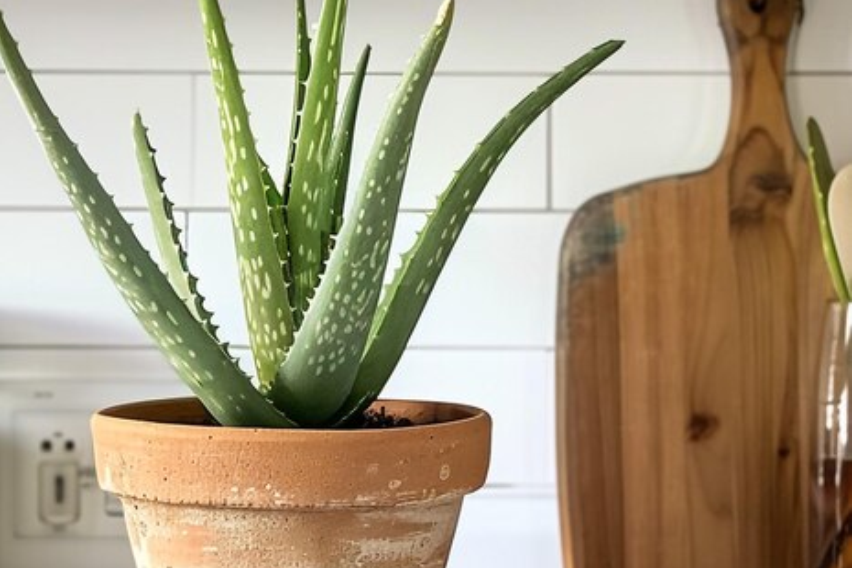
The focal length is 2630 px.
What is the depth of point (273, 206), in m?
1.236
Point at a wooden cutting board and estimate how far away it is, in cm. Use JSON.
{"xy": [695, 367], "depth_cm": 141.1}
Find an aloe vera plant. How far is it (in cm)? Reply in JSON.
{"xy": [292, 217], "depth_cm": 122.9}
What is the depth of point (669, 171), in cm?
143.2
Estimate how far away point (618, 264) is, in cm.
141.3
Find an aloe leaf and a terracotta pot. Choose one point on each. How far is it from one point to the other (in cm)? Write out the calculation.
Aloe leaf: at (323, 92), depth ≈ 121.6 cm
Terracotta pot: at (290, 557), depth ≈ 118.5 cm
Difference across the image ≈ 21.3 cm
Depth difference = 121.6 - 118.5 = 3.1 cm
Total distance = √(difference across the image² + depth difference²) = √(21.3² + 3.1²) = 21.5 cm
